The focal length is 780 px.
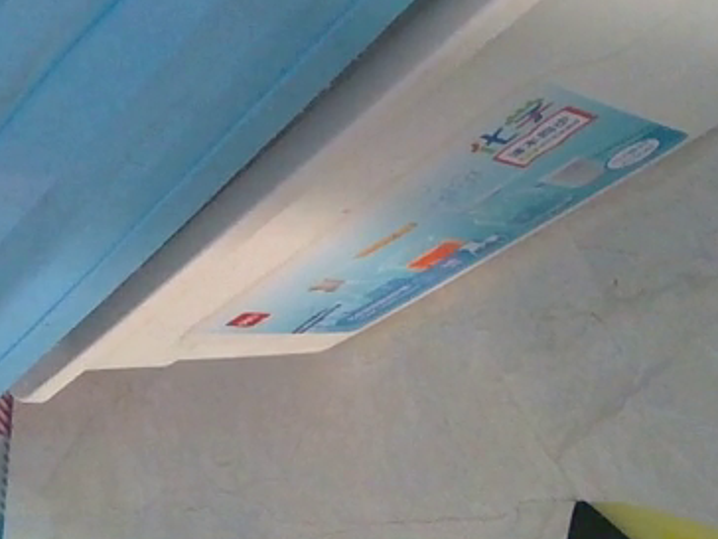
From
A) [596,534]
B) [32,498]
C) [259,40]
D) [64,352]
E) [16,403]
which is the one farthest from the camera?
[16,403]

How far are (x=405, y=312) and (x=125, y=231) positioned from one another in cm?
23.5

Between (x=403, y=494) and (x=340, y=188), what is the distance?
20.9 centimetres

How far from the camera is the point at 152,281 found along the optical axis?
0.799 feet

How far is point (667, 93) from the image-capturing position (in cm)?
25.3

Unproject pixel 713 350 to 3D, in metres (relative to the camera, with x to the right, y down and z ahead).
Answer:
(0.124, 0.029, 0.294)

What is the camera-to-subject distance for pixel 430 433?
0.379 meters

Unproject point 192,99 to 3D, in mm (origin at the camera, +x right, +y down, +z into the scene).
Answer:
(-37, -37, 166)

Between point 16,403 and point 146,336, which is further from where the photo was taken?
point 16,403

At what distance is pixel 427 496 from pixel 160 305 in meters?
0.182

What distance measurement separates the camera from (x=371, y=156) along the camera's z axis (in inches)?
8.77

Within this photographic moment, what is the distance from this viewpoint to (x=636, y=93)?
0.245 metres

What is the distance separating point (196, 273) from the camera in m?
0.240

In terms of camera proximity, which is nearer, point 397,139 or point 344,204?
point 397,139

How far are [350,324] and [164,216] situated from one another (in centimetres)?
21.9

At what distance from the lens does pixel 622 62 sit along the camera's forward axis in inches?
8.81

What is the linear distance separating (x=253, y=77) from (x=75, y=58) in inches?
2.66

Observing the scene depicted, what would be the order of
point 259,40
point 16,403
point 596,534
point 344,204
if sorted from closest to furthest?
1. point 596,534
2. point 259,40
3. point 344,204
4. point 16,403

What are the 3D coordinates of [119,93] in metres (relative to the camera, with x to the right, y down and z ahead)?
(-0.058, -0.043, 0.182)

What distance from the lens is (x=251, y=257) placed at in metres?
0.250

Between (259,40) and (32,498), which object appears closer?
(259,40)

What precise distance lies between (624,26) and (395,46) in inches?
2.70

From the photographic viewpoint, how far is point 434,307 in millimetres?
385
